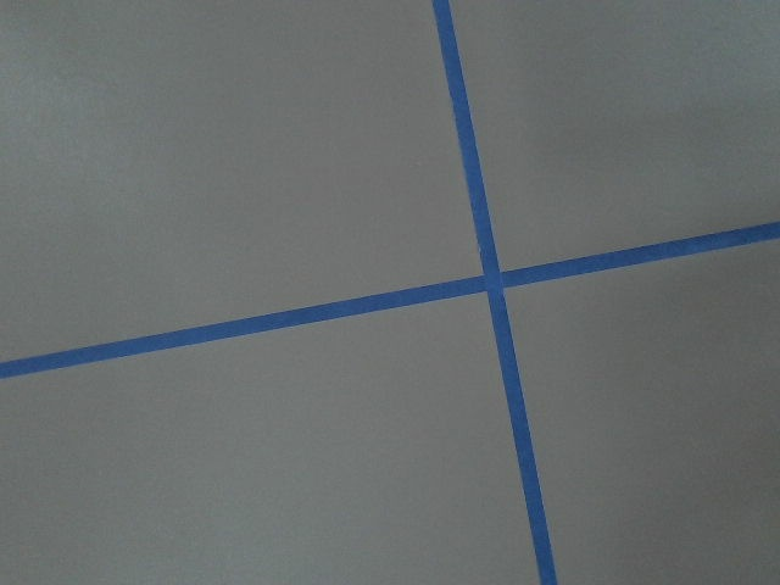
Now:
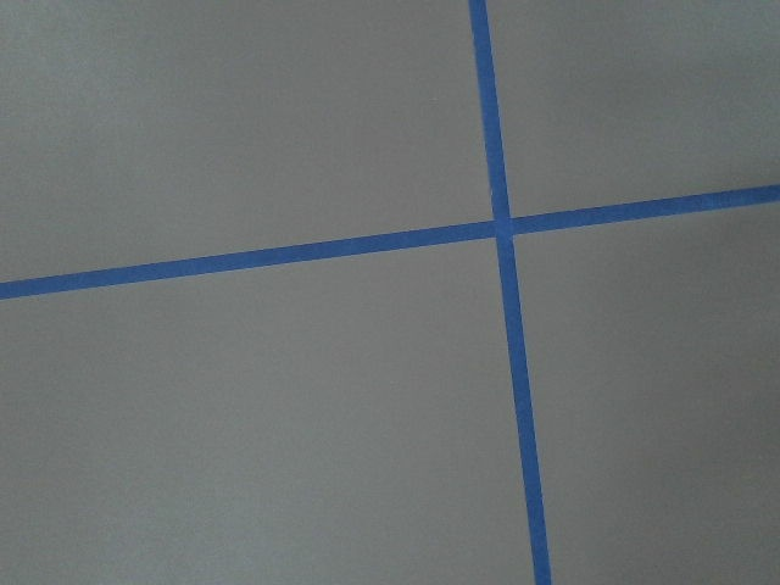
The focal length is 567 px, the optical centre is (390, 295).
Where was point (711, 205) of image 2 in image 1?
[694, 248]
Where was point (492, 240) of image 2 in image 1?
[484, 294]
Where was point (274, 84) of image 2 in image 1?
[266, 158]
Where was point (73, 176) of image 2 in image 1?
[76, 255]
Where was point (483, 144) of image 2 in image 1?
[469, 203]
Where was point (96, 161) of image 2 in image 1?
[98, 240]
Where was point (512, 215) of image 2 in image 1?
[501, 269]
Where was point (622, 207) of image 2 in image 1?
[607, 256]
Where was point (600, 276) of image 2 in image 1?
[592, 323]
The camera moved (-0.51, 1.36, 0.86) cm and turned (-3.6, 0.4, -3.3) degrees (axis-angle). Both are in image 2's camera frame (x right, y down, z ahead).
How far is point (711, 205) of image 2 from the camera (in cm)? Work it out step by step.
In image 1: (694, 248)
Lens distortion: small
Without the rotation = (694, 248) rotated by (3.6, -0.4, 3.3) degrees = (694, 230)
Parallax in y = 230 − 205 = 25 px
Pixels from centre = 230 − 295 = -65 px
Depth = (focal length × move down − pixels from centre × move ahead) / parallax = (567 × 1.36 − (-65) × 0.86) / 25 = (771.12 − (-55.9)) / 25 = 827.02 / 25 = 33.1 cm
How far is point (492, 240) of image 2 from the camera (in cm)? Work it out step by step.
In image 1: (484, 294)
Lens distortion: small
Without the rotation = (484, 294) rotated by (3.6, -0.4, 3.3) degrees = (481, 264)
Parallax in y = 264 − 240 = 24 px
Pixels from centre = 264 − 295 = -31 px
Depth = (focal length × move down − pixels from centre × move ahead) / parallax = (567 × 1.36 − (-31) × 0.86) / 24 = (771.12 − (-26.66)) / 24 = 797.78 / 24 = 33.2 cm
